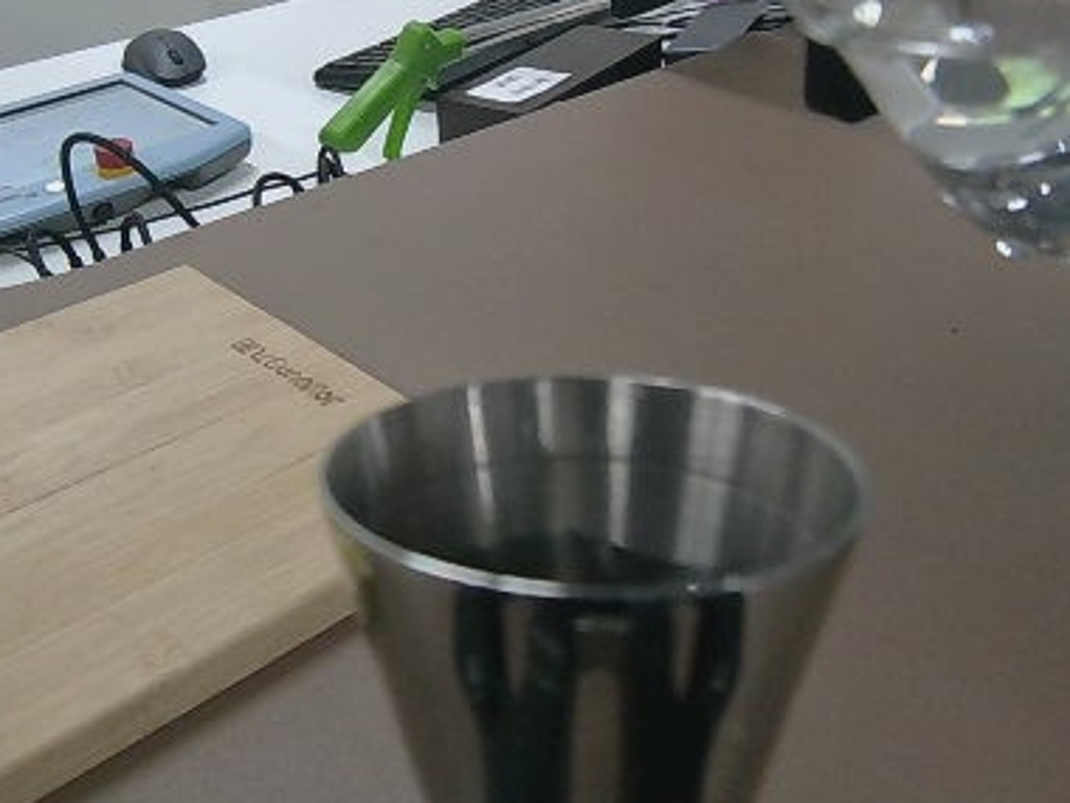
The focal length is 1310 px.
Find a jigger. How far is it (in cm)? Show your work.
Position in the image: (516, 635)
Endpoints: (370, 639), (812, 639)
Size in the image = 812 - 370 = 442 px
Physical size: about 4.2 cm
Distance from the camera = focal length * physical size / size in the image = 1310 * 4.2 / 442 = 12.4 cm
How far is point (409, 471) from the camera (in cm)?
14.0
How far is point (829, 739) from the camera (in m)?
0.38
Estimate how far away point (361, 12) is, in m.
1.50
